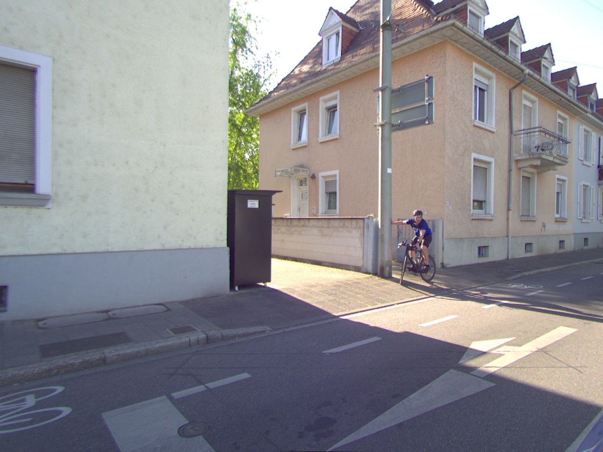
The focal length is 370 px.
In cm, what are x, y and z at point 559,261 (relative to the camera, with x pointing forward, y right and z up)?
(1354, 966, -129)

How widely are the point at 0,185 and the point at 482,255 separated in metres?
13.5

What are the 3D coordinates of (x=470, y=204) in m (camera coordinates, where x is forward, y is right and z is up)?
(12.83, 5.94, 0.73)

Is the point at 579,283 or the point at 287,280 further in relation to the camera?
the point at 579,283

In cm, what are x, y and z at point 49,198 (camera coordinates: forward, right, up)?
(553, -358, 38)

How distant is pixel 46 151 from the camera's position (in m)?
5.57

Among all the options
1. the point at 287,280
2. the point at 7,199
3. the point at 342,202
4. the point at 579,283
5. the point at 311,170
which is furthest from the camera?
the point at 311,170

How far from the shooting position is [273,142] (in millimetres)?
20030

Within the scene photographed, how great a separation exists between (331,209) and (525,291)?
9.48 m

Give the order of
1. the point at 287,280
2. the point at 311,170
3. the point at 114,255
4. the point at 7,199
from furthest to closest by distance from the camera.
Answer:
the point at 311,170 → the point at 287,280 → the point at 114,255 → the point at 7,199

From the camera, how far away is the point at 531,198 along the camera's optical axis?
16440mm

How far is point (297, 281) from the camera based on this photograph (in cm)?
839

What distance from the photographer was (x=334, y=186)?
16.4 m

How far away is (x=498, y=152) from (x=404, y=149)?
399 centimetres

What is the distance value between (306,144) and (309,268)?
8.62 m

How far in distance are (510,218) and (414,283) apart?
27.4 feet

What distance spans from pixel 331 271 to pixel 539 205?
1217cm

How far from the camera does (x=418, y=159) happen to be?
12665mm

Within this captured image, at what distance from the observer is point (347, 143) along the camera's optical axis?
50.7 feet

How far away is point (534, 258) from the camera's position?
14297mm

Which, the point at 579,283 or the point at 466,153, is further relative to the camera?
the point at 466,153

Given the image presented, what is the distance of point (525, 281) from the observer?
9681mm

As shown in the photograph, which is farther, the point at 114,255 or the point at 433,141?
the point at 433,141
